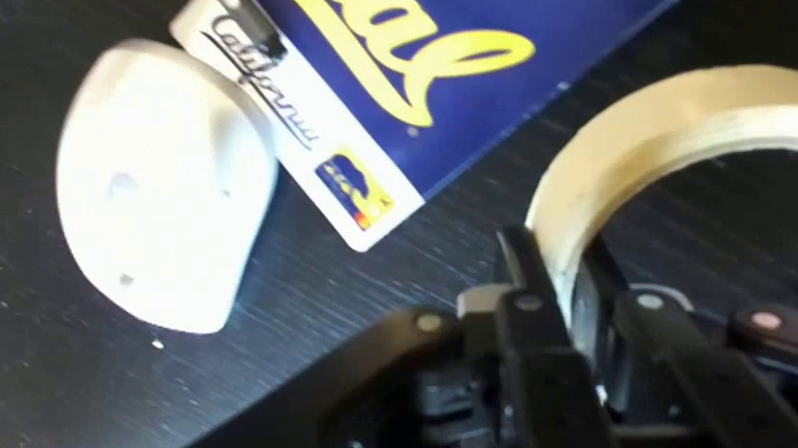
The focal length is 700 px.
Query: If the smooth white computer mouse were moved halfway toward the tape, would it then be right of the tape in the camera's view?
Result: no
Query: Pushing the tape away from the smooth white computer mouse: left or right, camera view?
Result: right
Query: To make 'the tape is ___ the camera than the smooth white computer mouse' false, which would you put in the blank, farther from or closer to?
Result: farther from
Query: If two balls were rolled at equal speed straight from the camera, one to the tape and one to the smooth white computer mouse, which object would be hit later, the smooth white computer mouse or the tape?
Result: the smooth white computer mouse
